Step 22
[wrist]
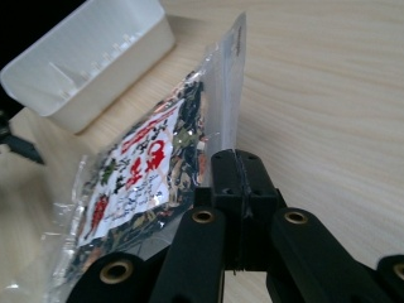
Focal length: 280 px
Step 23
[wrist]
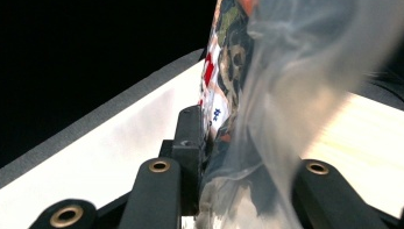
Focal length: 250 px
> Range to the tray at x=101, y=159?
The tray at x=101, y=159 sits about 22.0 centimeters away.
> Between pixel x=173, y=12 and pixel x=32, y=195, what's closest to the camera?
Closer: pixel x=32, y=195
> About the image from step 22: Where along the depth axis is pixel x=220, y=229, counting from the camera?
Approximately 6.6 centimeters.
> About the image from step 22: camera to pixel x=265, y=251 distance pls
Roughly 7.8 centimeters from the viewpoint.
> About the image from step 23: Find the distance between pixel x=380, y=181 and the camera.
It's about 26.0 centimeters away.
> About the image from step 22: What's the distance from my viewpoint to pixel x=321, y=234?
I'd estimate 6.4 centimeters.
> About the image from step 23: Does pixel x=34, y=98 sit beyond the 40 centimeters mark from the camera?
yes
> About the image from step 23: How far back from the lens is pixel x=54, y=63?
Around 79.3 centimeters.
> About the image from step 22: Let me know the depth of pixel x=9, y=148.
It's roughly 27.5 centimeters from the lens.
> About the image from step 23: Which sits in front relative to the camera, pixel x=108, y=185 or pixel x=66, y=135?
The nearer one is pixel x=108, y=185.
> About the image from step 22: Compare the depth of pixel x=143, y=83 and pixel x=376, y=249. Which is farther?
Pixel x=143, y=83 sits farther back.
